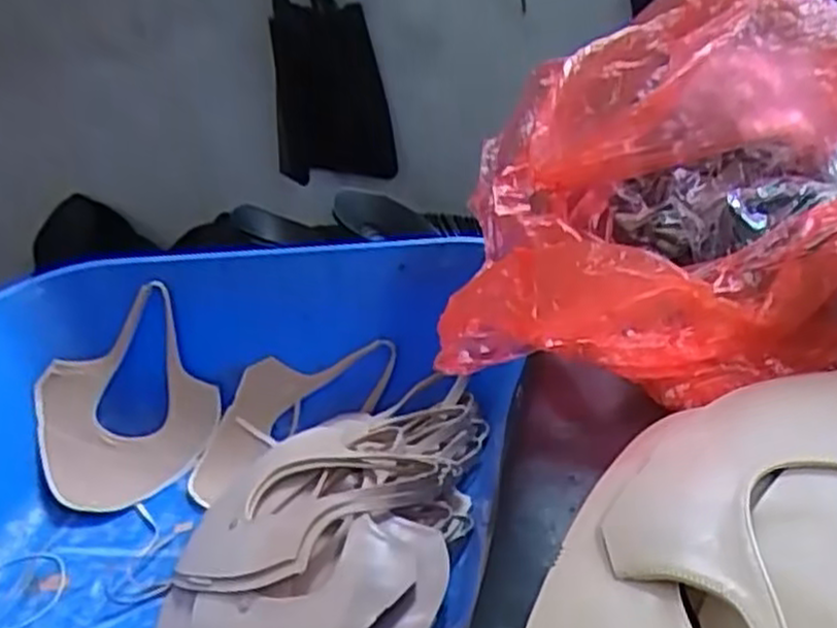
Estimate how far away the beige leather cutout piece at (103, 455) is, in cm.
83.0
